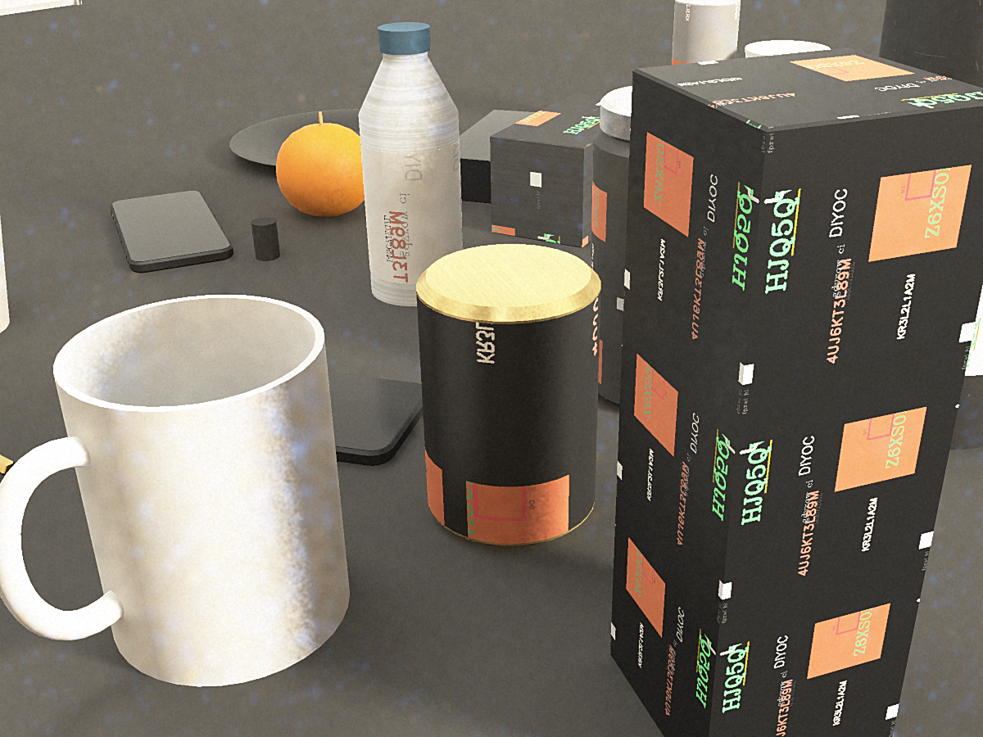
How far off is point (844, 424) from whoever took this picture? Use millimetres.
Roughly 293 mm.

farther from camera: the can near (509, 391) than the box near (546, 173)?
No

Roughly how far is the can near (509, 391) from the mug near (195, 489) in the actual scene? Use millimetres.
Looks like 126 mm.

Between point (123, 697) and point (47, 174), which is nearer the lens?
Pretty sure it's point (123, 697).

